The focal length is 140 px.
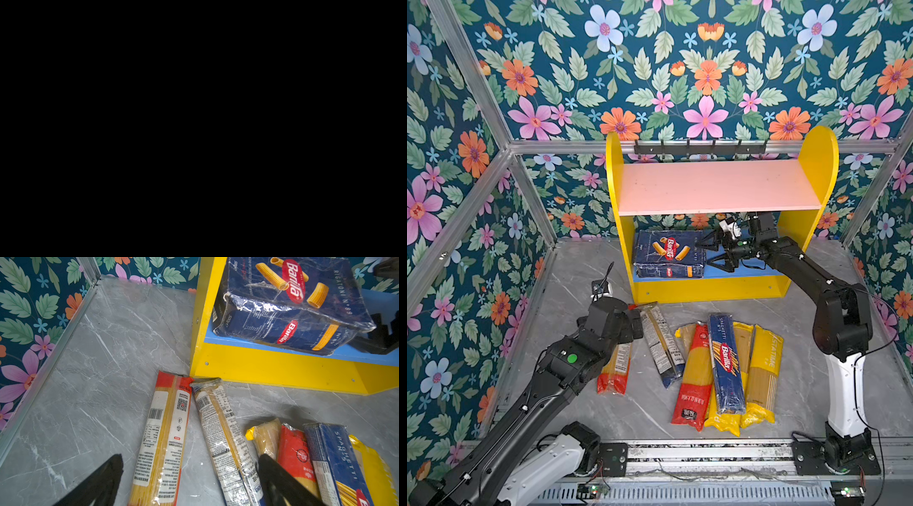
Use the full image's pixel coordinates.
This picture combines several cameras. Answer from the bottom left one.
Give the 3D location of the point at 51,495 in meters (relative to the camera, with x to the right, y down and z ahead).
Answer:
(-0.243, 0.183, 0.240)

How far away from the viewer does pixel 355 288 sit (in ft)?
0.675

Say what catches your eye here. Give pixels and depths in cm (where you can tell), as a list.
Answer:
- red-ended bag [165, 440]: 26.5 cm
- clear bag [222, 436]

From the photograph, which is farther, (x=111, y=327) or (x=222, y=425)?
(x=111, y=327)

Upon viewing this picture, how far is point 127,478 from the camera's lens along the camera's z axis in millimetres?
263

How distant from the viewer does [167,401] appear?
0.969 feet

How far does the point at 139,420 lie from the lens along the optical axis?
30.5cm

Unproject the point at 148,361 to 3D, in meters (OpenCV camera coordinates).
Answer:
(-0.113, -0.053, 0.363)

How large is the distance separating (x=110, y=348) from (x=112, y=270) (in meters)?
0.310

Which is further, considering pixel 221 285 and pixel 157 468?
pixel 157 468

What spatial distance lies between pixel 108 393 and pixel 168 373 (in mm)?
143

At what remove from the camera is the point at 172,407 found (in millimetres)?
293

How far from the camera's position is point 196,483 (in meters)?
0.272

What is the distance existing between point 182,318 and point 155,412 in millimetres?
288

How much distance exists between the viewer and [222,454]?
0.890ft

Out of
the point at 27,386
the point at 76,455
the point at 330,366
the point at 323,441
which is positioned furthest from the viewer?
the point at 330,366

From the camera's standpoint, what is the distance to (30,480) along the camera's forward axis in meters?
0.244

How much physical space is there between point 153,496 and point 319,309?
1.163ft
